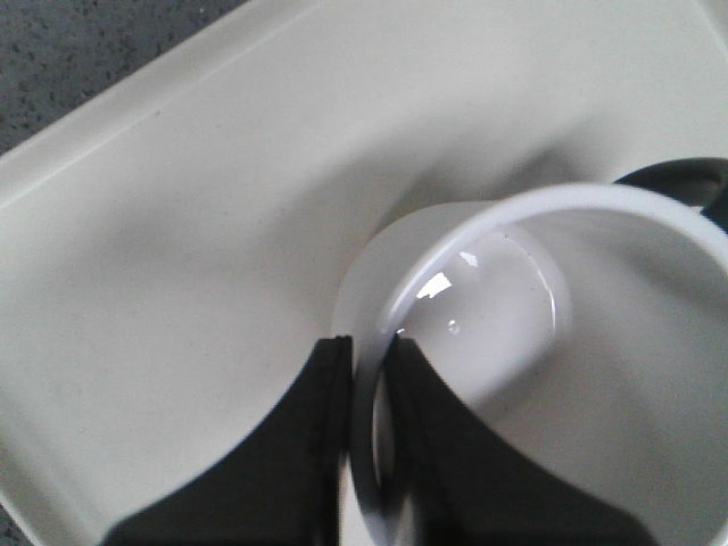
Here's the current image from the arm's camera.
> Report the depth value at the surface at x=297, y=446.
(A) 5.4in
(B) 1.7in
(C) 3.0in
C
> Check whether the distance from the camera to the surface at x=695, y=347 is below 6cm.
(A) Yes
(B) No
B
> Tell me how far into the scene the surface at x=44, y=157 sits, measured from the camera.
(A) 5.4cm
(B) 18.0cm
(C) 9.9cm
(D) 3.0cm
B
